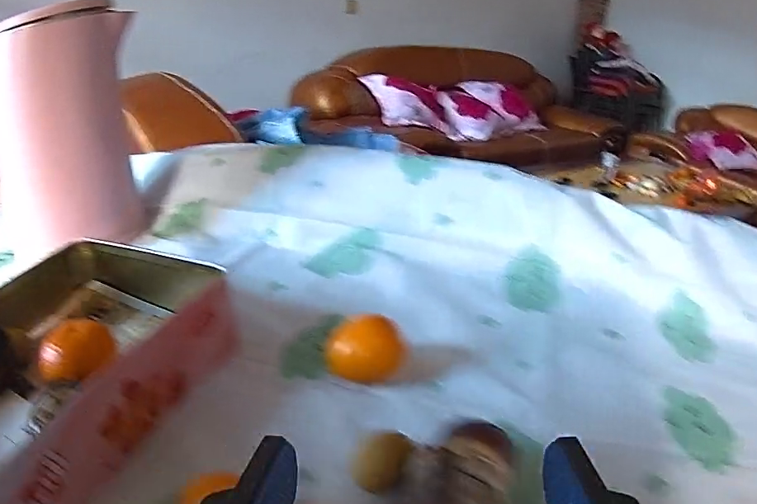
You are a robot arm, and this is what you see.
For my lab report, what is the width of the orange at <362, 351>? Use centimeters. 4.2cm.
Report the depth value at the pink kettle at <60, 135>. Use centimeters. 31.9cm.
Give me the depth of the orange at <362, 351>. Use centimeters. 25.6cm.
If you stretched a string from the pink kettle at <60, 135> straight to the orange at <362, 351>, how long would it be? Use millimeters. 317mm.
